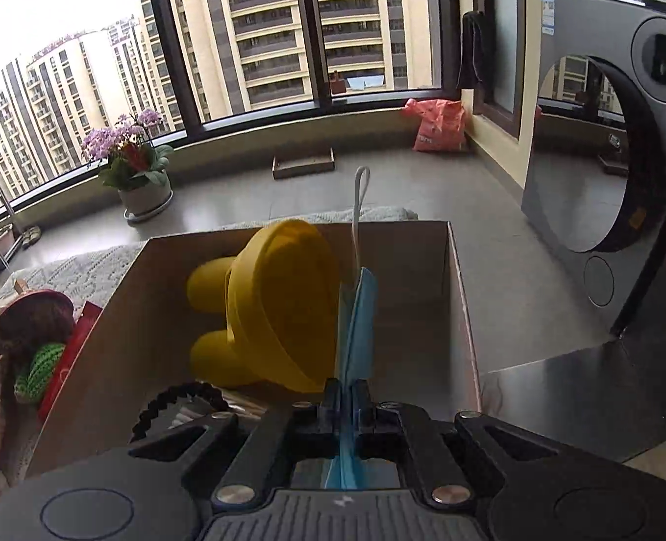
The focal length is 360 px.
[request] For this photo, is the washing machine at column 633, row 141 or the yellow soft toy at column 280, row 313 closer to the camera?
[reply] The yellow soft toy
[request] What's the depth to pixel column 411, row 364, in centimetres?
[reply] 20.2 cm
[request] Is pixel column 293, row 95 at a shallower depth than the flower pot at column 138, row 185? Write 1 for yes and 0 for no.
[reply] 0
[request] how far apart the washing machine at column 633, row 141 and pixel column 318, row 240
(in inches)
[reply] 27.8 in
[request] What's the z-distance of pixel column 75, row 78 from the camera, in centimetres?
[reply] 143.2 cm
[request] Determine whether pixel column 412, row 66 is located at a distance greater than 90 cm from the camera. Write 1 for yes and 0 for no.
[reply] 1
